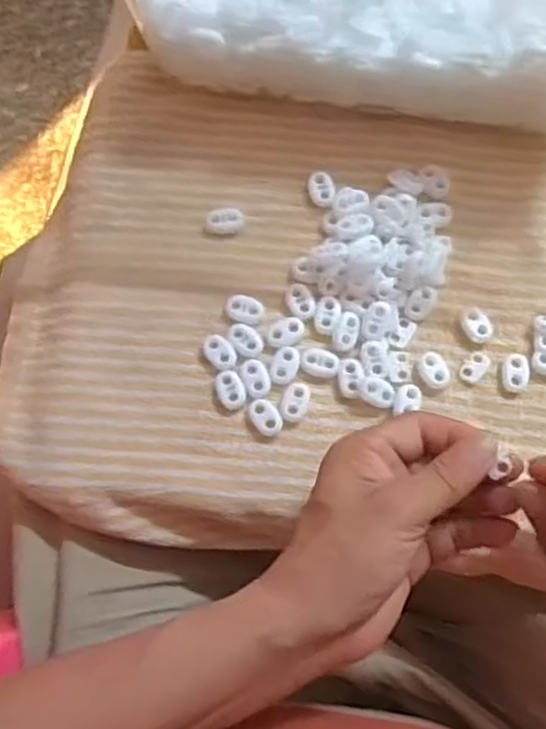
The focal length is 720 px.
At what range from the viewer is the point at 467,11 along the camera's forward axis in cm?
40.1

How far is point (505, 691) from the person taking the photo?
1.272ft

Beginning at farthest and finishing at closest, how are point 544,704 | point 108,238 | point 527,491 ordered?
point 108,238, point 544,704, point 527,491

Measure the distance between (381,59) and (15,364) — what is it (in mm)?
270

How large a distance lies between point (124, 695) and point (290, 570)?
89mm

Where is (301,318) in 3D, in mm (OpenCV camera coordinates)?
(17, -25, 414)

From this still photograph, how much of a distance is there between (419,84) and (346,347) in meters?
0.150

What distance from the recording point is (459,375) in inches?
15.86

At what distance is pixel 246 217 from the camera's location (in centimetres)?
43.5

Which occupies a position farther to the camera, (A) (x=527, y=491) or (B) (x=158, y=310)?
(B) (x=158, y=310)

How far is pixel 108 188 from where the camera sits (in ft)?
1.459

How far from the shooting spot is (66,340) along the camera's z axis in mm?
420

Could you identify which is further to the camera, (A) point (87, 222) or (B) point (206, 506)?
(A) point (87, 222)

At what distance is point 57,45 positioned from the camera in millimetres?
1085

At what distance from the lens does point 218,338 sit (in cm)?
41.2

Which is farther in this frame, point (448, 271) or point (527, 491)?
point (448, 271)

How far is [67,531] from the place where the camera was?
411 millimetres

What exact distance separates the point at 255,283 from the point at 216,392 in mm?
71

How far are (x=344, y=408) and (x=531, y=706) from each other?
199 mm

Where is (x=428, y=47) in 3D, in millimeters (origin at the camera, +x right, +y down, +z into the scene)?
(84, -170, 396)

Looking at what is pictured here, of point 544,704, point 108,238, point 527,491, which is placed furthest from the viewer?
point 108,238

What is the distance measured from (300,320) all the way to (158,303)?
8.3cm

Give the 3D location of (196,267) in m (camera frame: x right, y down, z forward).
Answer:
(-0.044, -0.056, 0.429)
